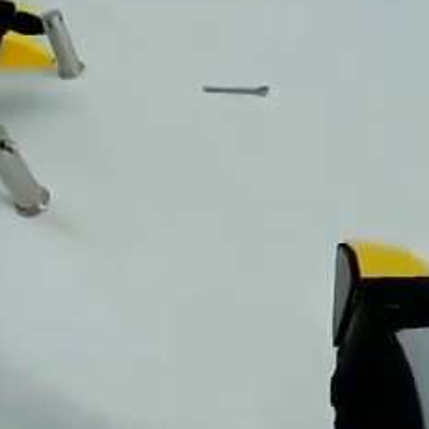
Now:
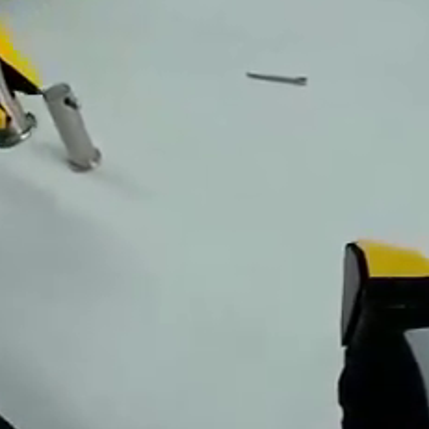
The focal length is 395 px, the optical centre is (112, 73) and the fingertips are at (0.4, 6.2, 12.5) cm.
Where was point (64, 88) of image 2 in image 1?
out of view
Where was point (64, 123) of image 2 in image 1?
[2, 168]
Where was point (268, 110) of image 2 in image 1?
[228, 124]
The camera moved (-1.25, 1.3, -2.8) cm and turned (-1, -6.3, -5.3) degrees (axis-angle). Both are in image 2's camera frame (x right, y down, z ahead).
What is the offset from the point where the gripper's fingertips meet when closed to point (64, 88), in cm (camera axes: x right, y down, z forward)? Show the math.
Match in image 1: out of view, so can't triangulate
Depth by eye ≈ 25.8 cm
Right of the camera = (x - centre x) * depth / focal length = (64 - 112) * 25.8 / 395 = -3.1 cm
Down from the camera = (y - centre y) * depth / focal length = (88 - 73) * 25.8 / 395 = 1.0 cm
Offset = (right, down, depth) - fingertips = (-3.1, 1.0, 25.8) - (0.4, 6.2, 12.5) = (-3.5, -5.2, 13.3) cm
Is that point where the fingertips would close? no
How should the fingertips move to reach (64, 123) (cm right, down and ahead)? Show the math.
Match in image 1: (2, 168)
Lens distortion: too large to triangulate
Depth by eye ≈ 26.2 cm
Right of the camera = (x - centre x) * depth / focal length = (64 - 112) * 26.2 / 395 = -3.2 cm
Down from the camera = (y - centre y) * depth / focal length = (123 - 73) * 26.2 / 395 = 3.3 cm
Offset = (right, down, depth) - fingertips = (-3.2, 3.3, 26.2) - (0.4, 6.2, 12.5) = (-3.6, -2.9, 13.7) cm
Is that point where the fingertips would close? no
